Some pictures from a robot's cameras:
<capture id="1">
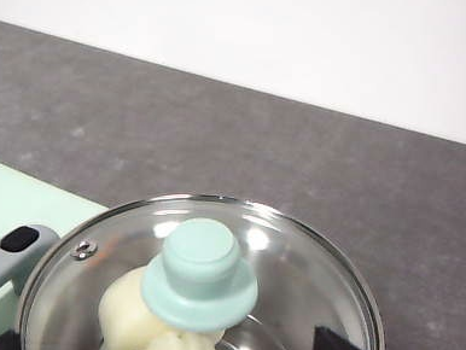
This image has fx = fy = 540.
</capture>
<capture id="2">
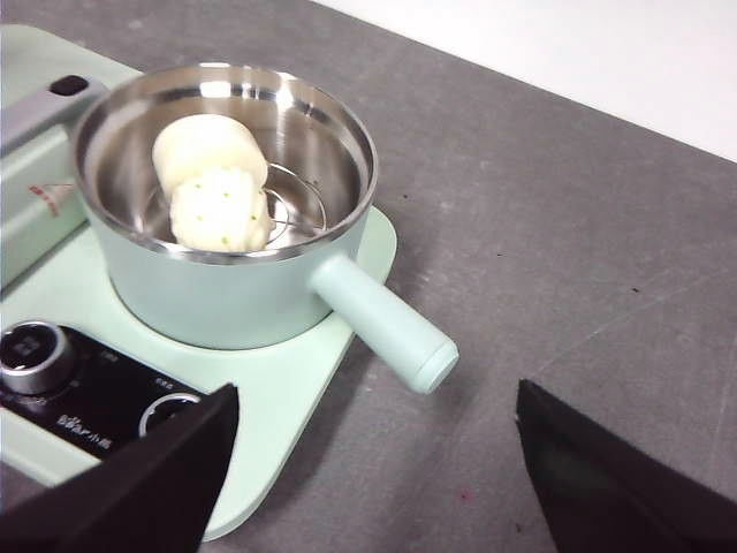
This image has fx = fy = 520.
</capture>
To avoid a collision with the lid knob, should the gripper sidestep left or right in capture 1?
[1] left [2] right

1

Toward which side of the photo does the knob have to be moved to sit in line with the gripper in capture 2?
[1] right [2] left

1

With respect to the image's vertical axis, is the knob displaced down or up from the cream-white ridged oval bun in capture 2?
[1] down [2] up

1

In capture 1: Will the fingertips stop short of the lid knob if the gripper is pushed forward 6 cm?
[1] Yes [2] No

1

